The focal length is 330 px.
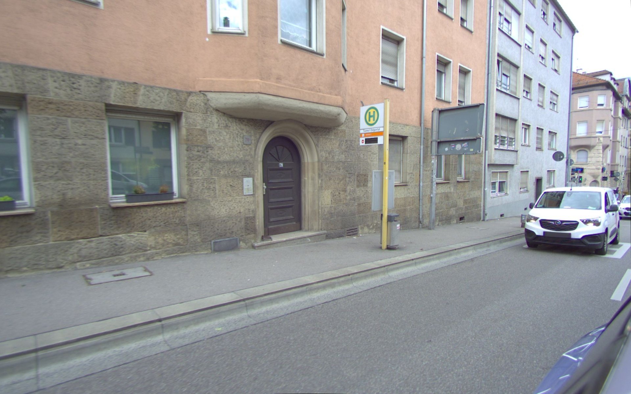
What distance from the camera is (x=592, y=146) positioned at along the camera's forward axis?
4020 cm

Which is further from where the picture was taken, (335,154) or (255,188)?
(335,154)

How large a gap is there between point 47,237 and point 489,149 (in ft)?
53.2

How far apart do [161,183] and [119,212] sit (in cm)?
93

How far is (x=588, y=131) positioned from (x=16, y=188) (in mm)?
52682

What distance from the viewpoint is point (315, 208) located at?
8.12 m

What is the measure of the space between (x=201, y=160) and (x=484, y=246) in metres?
7.76

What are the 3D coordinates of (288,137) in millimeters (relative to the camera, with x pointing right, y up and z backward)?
(-556, 1271, -7753)

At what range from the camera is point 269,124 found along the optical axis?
699 centimetres

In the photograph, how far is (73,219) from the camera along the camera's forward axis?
4.84 metres

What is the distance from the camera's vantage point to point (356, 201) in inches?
359

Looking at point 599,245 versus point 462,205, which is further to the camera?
point 462,205

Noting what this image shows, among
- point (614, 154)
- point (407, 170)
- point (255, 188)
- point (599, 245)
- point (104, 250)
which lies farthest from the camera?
point (614, 154)

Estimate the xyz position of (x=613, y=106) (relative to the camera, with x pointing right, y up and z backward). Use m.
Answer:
(36.21, 10.00, -39.13)

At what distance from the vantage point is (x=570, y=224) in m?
8.56

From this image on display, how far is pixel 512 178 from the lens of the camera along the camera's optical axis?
17.7m

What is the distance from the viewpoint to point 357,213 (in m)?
9.19

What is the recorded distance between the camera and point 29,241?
4527mm

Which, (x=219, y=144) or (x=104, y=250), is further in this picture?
(x=219, y=144)

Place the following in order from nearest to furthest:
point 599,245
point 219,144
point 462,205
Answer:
point 219,144, point 599,245, point 462,205

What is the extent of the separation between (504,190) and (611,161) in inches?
1579

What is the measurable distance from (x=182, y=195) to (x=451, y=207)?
10.6 meters

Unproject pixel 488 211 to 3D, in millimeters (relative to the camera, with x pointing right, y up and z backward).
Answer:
(8339, -846, -15346)
